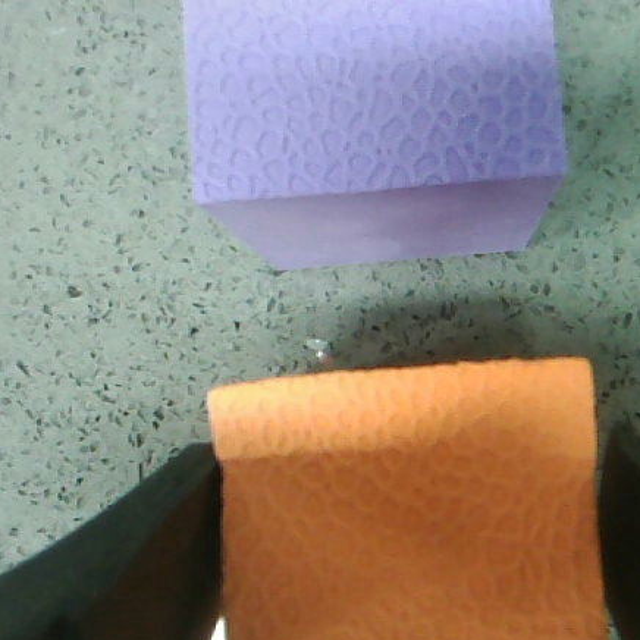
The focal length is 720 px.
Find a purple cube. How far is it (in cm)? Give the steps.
Pixel: (370, 131)
Edge pixels: (191, 134), (562, 134)
Apparent size = 562 − 191 = 371 px
Real size ≈ 6.0 cm
Distance from the camera = focal length × real size / apparent size = 720 × 6.0 / 371 = 11.6 cm
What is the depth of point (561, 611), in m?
0.101
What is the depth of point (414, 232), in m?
0.145
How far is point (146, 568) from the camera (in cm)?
8.3
